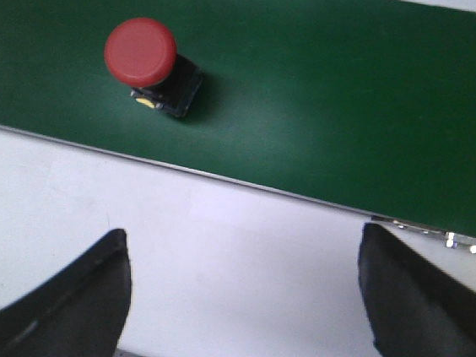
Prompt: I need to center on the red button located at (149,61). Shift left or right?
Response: left

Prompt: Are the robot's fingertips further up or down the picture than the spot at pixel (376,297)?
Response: up

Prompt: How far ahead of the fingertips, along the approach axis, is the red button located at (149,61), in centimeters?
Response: ~11.3 cm

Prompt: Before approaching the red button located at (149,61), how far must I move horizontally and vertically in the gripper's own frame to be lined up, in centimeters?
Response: 5.1 cm left, 3.7 cm up

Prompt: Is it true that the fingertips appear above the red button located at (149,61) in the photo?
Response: no

